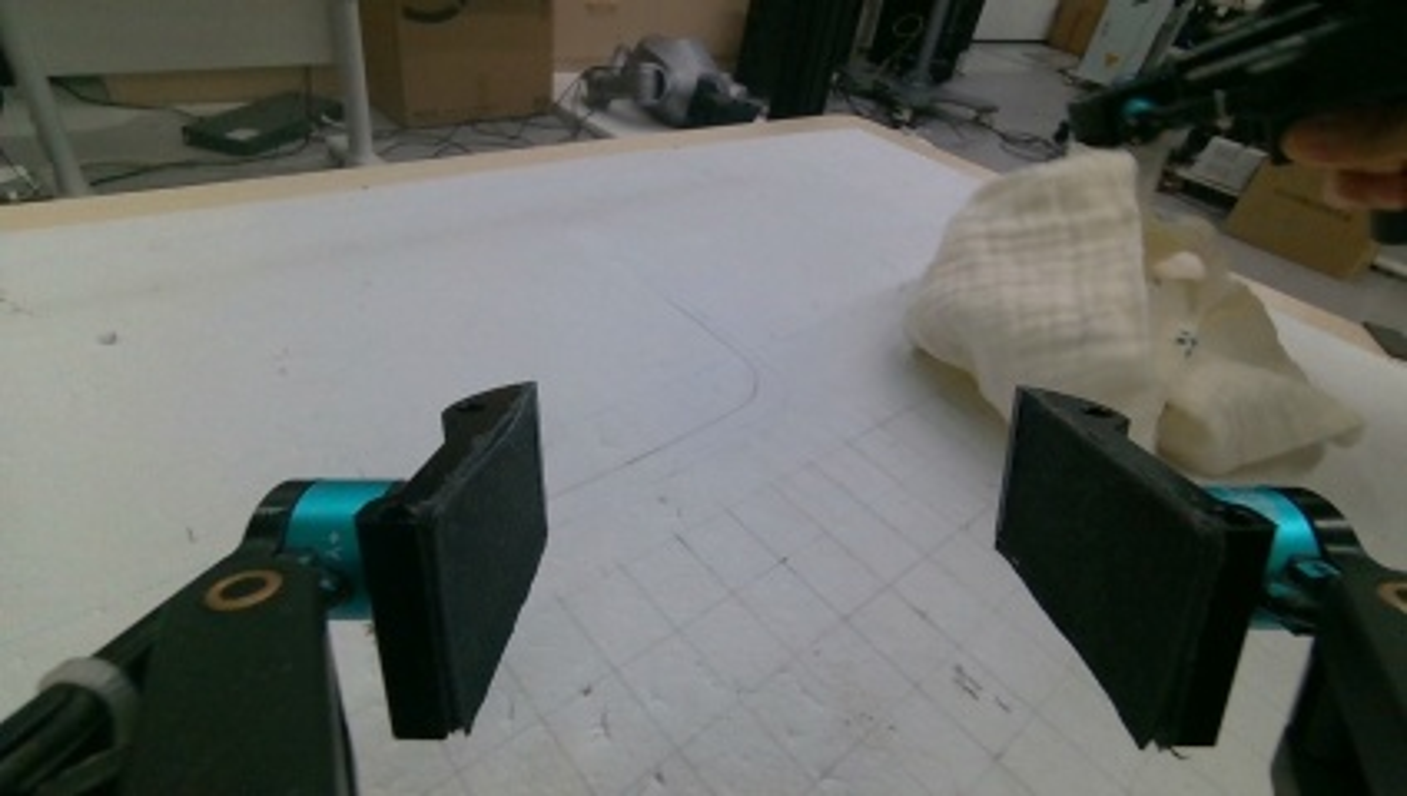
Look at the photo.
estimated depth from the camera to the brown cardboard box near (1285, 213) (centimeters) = 241
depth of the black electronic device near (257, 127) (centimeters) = 190
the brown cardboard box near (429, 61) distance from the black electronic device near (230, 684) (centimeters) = 238
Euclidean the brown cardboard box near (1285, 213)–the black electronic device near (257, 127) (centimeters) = 320
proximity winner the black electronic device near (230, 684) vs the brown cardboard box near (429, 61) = black electronic device
